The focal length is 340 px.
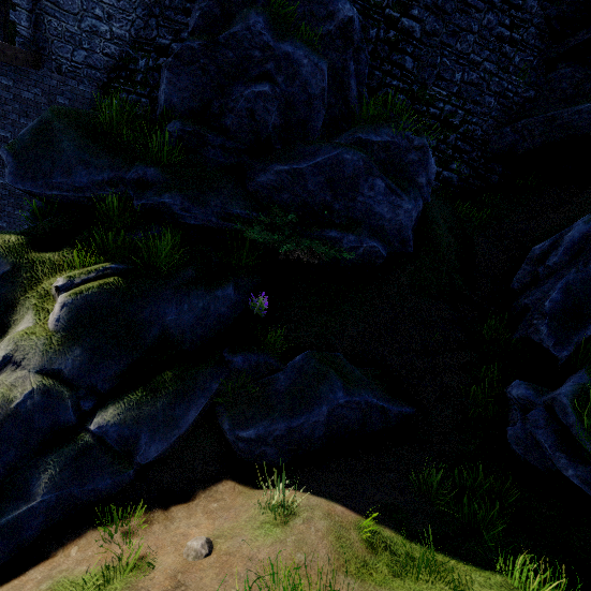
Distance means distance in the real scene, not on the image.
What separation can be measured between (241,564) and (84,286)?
4.46 meters

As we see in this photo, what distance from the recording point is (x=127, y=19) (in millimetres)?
9568

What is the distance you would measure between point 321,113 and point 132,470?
8582 mm

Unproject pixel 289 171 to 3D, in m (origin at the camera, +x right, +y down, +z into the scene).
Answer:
(-0.16, -2.87, 7.74)

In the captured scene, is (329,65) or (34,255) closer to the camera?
(34,255)

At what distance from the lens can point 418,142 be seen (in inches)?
358

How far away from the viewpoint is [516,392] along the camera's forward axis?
21.3 feet

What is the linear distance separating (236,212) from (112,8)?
25.8 ft

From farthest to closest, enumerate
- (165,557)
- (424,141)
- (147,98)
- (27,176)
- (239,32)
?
1. (147,98)
2. (424,141)
3. (239,32)
4. (27,176)
5. (165,557)

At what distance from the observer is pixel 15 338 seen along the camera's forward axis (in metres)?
5.01

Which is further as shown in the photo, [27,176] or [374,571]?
[27,176]

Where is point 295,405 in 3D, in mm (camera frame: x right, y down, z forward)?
(-16, 1863, 5957)

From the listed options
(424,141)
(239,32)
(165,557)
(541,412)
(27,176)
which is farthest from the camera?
(424,141)

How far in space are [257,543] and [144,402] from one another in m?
2.62

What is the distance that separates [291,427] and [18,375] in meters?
4.18

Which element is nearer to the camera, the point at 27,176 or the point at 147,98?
the point at 27,176

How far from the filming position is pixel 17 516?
444 centimetres

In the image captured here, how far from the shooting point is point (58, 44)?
946 centimetres

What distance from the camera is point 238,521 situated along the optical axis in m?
4.78

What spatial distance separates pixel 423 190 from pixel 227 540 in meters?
9.36

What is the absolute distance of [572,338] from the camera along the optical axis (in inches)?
283

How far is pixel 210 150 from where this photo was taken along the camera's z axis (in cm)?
793

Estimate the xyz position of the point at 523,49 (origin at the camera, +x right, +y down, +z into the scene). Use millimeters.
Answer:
(7961, -8620, 11966)
